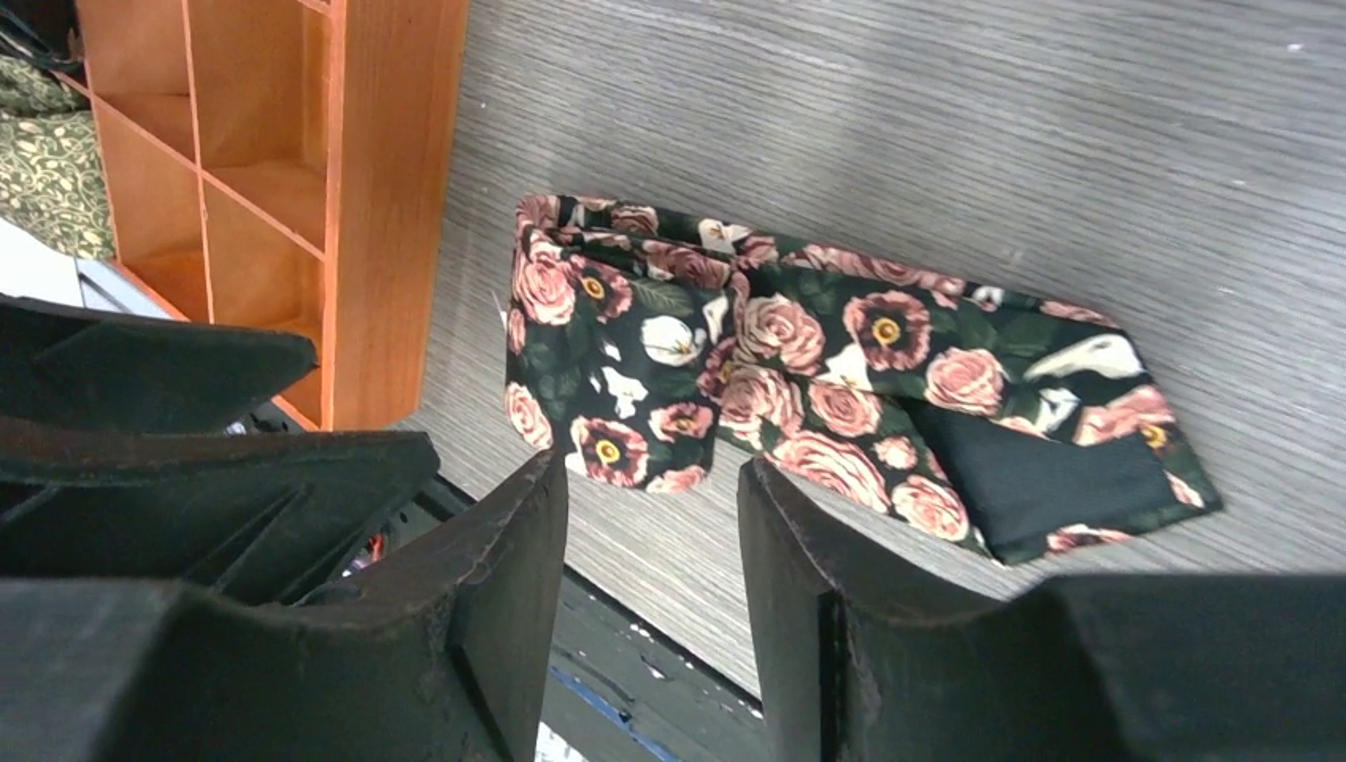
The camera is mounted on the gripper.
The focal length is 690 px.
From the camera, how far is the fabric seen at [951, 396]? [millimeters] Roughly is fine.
179
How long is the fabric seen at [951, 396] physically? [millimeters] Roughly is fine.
184
